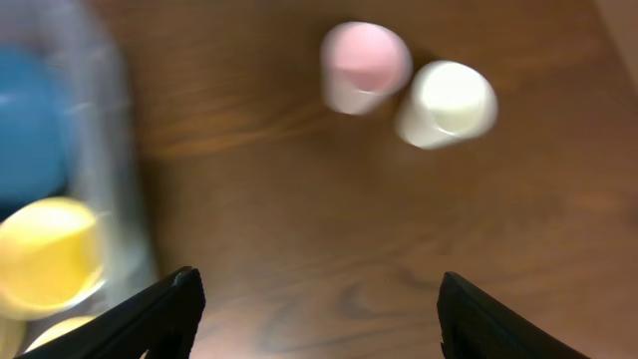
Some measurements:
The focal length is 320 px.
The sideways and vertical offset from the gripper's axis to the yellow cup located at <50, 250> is 19.6 cm to the left and 7.5 cm down.
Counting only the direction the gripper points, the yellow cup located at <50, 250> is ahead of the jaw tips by 11.8 cm.
